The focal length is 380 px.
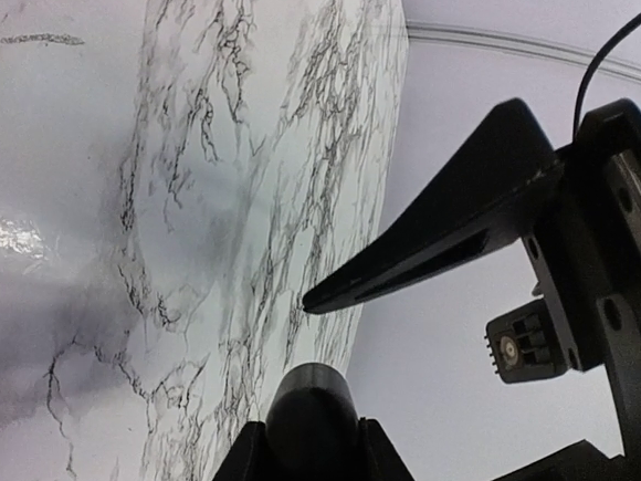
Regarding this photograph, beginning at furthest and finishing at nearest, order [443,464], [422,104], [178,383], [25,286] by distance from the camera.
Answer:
[422,104] > [443,464] > [178,383] > [25,286]

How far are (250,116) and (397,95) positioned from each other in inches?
19.01

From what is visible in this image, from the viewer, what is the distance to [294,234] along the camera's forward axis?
0.285 m

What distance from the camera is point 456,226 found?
81 mm

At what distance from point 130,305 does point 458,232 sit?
4.67 inches

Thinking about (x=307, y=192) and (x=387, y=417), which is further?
(x=387, y=417)

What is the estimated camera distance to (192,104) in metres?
0.147

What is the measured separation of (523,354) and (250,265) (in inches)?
6.23

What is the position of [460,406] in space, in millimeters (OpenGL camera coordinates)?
(244, -286, -589)

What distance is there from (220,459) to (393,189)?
54.4 cm

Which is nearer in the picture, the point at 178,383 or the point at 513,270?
the point at 178,383

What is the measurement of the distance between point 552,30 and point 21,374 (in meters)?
0.846

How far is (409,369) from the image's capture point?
620 millimetres

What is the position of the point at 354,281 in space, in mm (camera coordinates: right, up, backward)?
(9, -10, -97)

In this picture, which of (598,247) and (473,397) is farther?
(473,397)

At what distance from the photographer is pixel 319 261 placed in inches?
13.96

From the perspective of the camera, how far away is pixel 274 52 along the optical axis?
20.1 centimetres

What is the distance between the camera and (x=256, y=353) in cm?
25.4

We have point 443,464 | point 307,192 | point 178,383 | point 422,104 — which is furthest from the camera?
point 422,104

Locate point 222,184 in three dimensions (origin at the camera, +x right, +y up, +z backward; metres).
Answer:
(-0.048, 0.028, -0.181)

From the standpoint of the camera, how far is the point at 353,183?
0.421 m

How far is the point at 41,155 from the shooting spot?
86 mm

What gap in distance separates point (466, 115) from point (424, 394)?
1.674 feet
